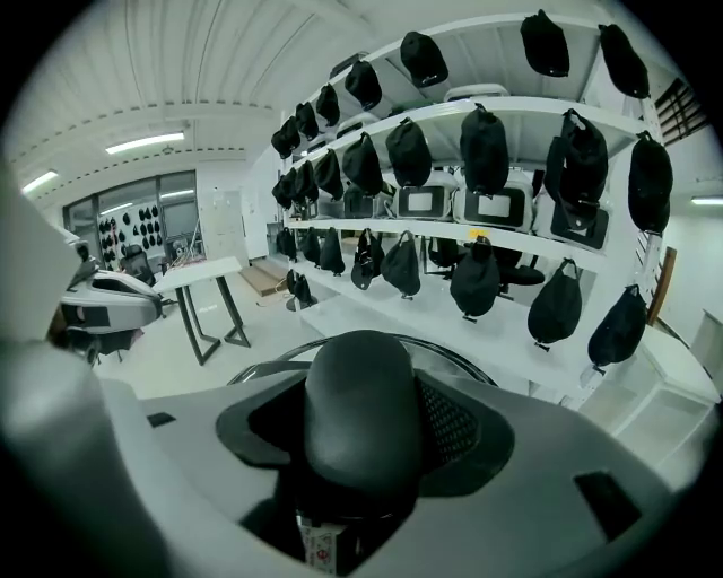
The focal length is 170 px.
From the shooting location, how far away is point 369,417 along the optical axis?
0.07m

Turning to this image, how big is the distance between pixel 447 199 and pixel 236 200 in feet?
13.76

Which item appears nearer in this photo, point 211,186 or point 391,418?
point 391,418

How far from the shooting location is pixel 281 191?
1.08 meters

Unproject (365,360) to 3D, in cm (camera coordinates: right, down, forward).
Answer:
(0.4, 4.4, 9.9)

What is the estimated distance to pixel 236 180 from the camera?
2995 mm

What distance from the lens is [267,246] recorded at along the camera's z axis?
385.2cm

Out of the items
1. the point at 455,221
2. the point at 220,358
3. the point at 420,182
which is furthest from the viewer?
the point at 220,358

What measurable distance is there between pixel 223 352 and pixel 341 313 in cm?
120.5

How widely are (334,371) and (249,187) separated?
470.1cm

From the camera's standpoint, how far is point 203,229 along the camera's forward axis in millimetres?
2697

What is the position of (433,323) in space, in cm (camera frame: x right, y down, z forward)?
(31.5, 14.8, 68.1)

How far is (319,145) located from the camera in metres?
1.00

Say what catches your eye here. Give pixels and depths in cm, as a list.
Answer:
- long black handle (362,412): 7.3 cm

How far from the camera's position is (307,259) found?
107.3cm

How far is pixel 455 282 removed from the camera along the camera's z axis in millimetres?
488

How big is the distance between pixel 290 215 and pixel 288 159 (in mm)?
451

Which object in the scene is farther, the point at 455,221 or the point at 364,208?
the point at 364,208
